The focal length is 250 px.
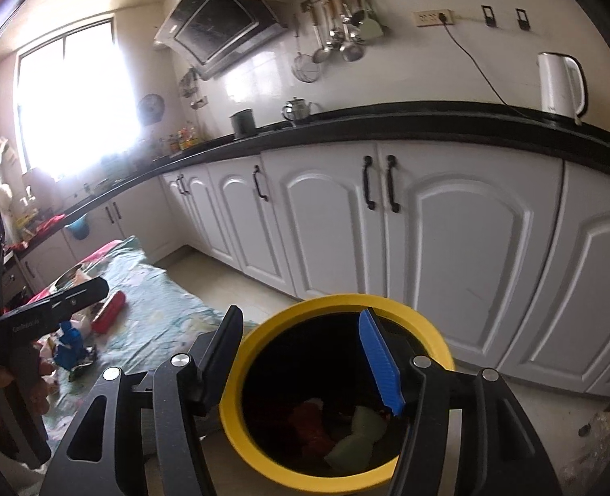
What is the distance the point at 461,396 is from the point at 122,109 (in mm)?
2605

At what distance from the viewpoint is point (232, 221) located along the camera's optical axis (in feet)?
3.55

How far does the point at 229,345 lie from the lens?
97 mm

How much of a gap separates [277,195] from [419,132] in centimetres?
49.3

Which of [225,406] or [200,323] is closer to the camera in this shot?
[225,406]

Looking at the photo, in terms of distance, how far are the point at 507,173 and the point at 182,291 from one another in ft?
2.03

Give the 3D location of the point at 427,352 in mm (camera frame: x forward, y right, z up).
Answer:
(256, 149, -126)

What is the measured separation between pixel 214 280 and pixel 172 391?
4.840ft

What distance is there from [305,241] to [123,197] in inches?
55.42

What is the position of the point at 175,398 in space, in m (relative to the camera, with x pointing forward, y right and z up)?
(0.057, -0.039, -0.045)

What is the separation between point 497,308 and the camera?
1.435 ft

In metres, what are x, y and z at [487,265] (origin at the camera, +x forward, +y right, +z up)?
(0.423, 0.388, -0.036)

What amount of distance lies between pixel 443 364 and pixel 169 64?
2.88 m

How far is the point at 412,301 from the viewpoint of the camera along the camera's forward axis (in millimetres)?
617

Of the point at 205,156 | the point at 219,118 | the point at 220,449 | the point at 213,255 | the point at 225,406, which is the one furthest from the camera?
the point at 219,118

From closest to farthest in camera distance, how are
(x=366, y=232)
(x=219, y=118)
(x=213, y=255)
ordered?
(x=366, y=232)
(x=213, y=255)
(x=219, y=118)

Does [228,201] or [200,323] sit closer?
[200,323]

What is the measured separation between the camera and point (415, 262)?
0.56m

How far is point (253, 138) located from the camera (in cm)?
69.1

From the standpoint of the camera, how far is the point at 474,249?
0.43 metres

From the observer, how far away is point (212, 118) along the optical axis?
172.4 centimetres

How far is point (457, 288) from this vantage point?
0.50 metres

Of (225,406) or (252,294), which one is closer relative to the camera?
(225,406)
